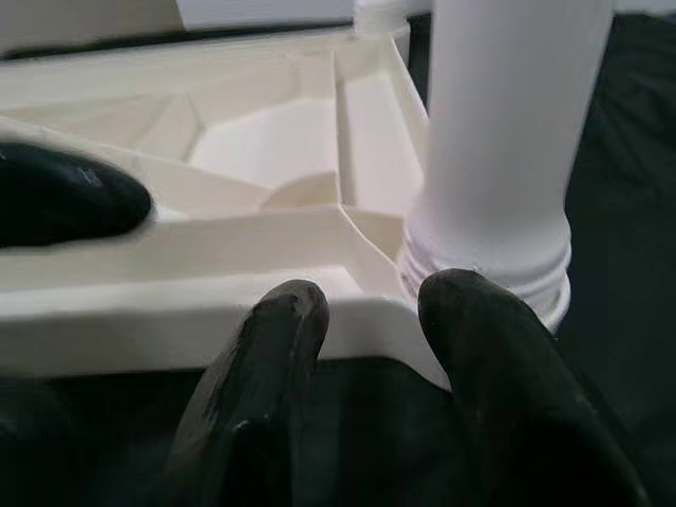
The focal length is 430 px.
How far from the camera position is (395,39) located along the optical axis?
354 mm

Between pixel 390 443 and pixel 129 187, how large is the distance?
119 mm

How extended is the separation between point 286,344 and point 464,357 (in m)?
0.03

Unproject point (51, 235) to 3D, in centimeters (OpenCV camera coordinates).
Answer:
(-7.1, -0.3, 10.6)

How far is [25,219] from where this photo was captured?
104mm

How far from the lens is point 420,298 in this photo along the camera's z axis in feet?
0.32

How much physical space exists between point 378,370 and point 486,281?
3.40 inches

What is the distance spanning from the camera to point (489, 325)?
72mm

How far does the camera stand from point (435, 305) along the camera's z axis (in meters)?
0.09

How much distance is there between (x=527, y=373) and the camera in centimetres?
6.1

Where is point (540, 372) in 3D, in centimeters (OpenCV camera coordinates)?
(2.9, 1.8, 6.1)

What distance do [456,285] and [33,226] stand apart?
0.332 ft

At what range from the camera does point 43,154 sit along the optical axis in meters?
0.10

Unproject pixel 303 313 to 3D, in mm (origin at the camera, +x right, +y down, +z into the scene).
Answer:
(-6, 12, 80)

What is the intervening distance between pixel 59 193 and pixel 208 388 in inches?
2.81

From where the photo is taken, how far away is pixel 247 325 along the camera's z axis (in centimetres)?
7.3

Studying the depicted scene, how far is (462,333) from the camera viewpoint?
3.05 inches
